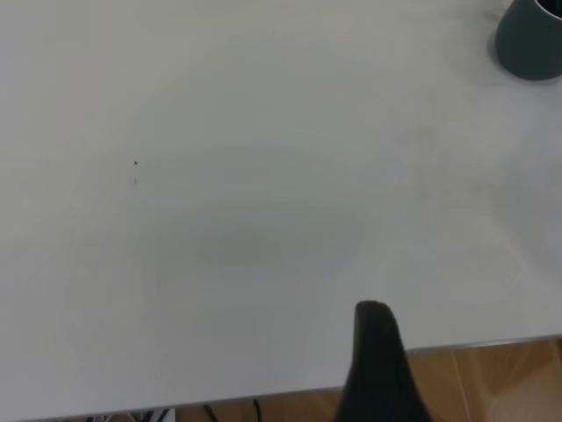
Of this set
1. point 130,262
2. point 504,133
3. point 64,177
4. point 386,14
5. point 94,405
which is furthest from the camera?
point 386,14

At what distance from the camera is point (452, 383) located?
3.978 ft

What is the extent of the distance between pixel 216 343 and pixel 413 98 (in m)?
0.33

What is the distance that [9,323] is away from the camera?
47.0 cm

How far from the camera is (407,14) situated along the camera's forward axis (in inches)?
24.98

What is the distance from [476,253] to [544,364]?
0.89 meters

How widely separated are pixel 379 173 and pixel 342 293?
133 mm

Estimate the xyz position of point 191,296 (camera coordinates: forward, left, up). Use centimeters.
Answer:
(48.6, 8.6, -7.2)

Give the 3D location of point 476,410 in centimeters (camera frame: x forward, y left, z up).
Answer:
(119.3, -41.6, -42.3)

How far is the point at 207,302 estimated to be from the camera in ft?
1.59

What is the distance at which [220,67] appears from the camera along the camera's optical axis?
0.59 metres

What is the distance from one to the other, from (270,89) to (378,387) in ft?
1.71

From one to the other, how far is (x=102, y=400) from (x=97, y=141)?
0.25 metres

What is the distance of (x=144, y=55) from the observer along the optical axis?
1.952ft

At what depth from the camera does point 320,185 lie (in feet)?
1.76

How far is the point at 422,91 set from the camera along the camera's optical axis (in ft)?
1.93

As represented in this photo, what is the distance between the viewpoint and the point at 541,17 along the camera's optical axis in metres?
0.51

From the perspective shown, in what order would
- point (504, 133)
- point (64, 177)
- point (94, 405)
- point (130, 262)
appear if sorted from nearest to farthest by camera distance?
point (94, 405), point (130, 262), point (64, 177), point (504, 133)

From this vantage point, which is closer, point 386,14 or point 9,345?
point 9,345

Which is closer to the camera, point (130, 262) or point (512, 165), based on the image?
point (130, 262)

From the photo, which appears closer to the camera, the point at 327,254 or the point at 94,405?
the point at 94,405

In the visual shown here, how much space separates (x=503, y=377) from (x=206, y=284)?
3.180 feet

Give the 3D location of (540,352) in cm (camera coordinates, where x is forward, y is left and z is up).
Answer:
(125.0, -58.3, -31.0)
